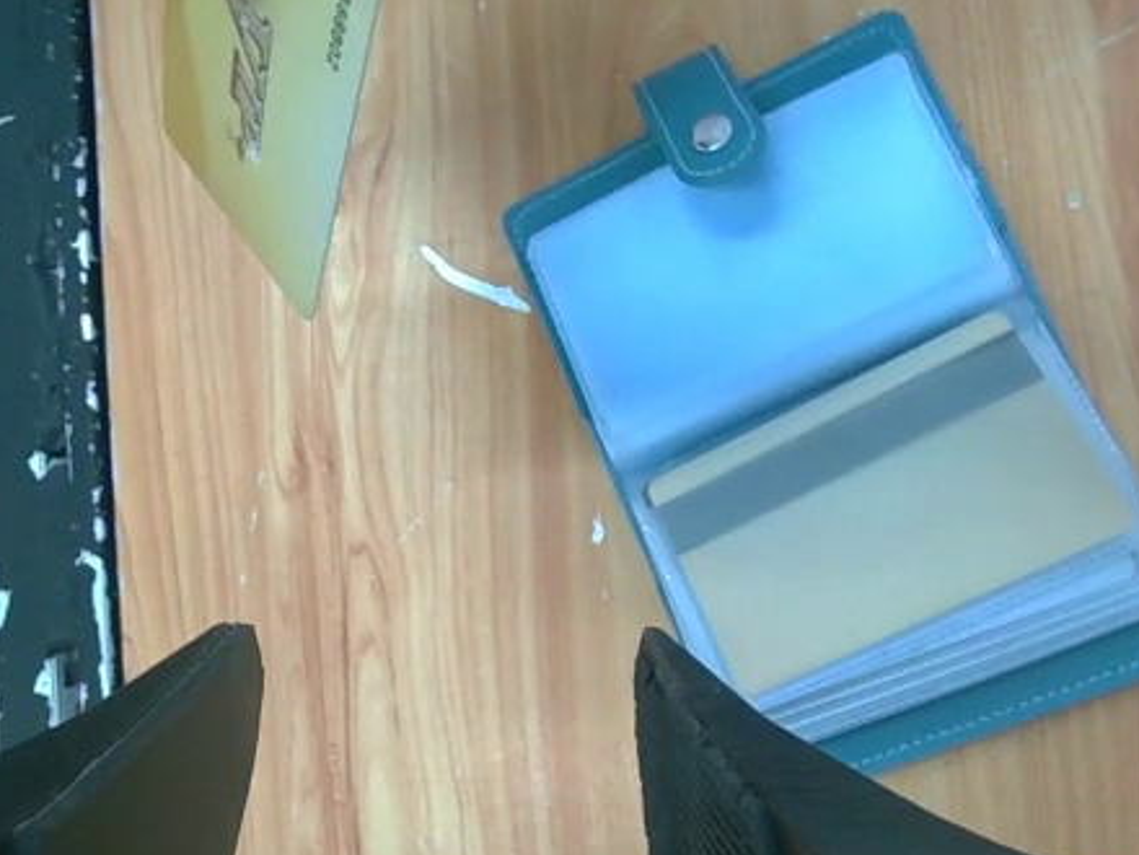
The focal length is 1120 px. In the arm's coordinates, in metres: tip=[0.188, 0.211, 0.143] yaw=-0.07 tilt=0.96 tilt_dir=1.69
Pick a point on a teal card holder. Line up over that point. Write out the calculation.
Teal card holder: at (783, 239)
Going straight down, the gripper lands at: (592, 621)
Gap right in the picture ≈ 0.047 m
Gap up in the picture ≈ 0.088 m
Picture right, in the arm's axes = (cos(yaw), sin(yaw)) = (cos(-0.07), sin(-0.07)) = (0.998, -0.070)
Picture up, in the arm's axes = (-sin(yaw), cos(yaw)) = (0.070, 0.998)
Move = gap right * picture right + gap up * picture up = 0.047 * (0.998, -0.070) + 0.088 * (0.070, 0.998) = (0.053, 0.085) m
Goal = tip + move = (0.188, 0.211) + (0.053, 0.085) = (0.241, 0.296) m
Length of the move = sqrt(0.053^2 + 0.085^2) = 0.100 m
Lined up already (within 0.02 m)? 0.100 >= 0.02, so no
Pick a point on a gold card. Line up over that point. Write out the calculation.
Gold card: at (265, 34)
Going straight down, the gripper lands at: (592, 621)
Gap right in the picture ≈ -0.030 m
Gap up in the picture ≈ 0.094 m
Picture right, in the arm's axes = (cos(yaw), sin(yaw)) = (cos(-0.07), sin(-0.07)) = (0.998, -0.070)
Picture up, in the arm's axes = (-sin(yaw), cos(yaw)) = (0.070, 0.998)
Move = gap right * picture right + gap up * picture up = -0.030 * (0.998, -0.070) + 0.094 * (0.070, 0.998) = (-0.023, 0.096) m
Goal = tip + move = (0.188, 0.211) + (-0.023, 0.096) = (0.165, 0.307) m
Length of the move = sqrt((-0.023)^2 + 0.096^2) = 0.099 m
Lined up already (within 0.02 m)? 0.099 >= 0.02, so no
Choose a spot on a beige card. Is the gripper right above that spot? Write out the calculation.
Beige card: at (928, 485)
Going straight down, the gripper lands at: (592, 621)
Gap right in the picture ≈ 0.076 m
Gap up in the picture ≈ 0.030 m
Picture right, in the arm's axes = (cos(yaw), sin(yaw)) = (cos(-0.07), sin(-0.07)) = (0.998, -0.070)
Picture up, in the arm's axes = (-sin(yaw), cos(yaw)) = (0.070, 0.998)
Move = gap right * picture right + gap up * picture up = 0.076 * (0.998, -0.070) + 0.030 * (0.070, 0.998) = (0.078, 0.025) m
Goal = tip + move = (0.188, 0.211) + (0.078, 0.025) = (0.266, 0.236) m
Length of the move = sqrt(0.078^2 + 0.025^2) = 0.082 m
Lined up (within 0.02 m)? 0.082 >= 0.02, so no
